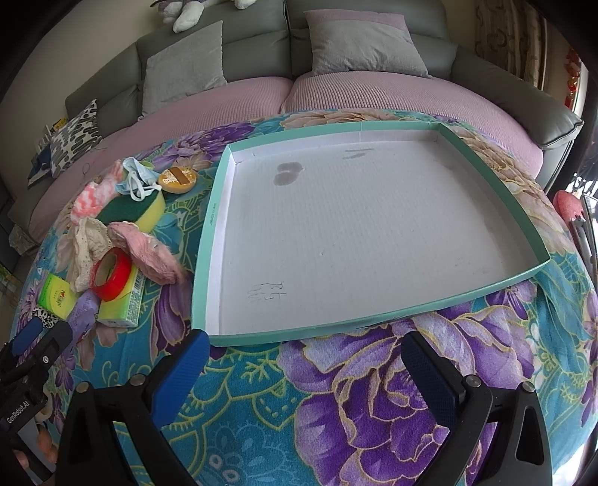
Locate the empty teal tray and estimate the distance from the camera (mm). 374,322, 123 mm
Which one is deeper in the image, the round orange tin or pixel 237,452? The round orange tin sits farther back.
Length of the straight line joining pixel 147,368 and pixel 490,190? Roughly 373 mm.
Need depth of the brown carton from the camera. There isn't a brown carton in this view.
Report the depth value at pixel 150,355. About 150 mm.
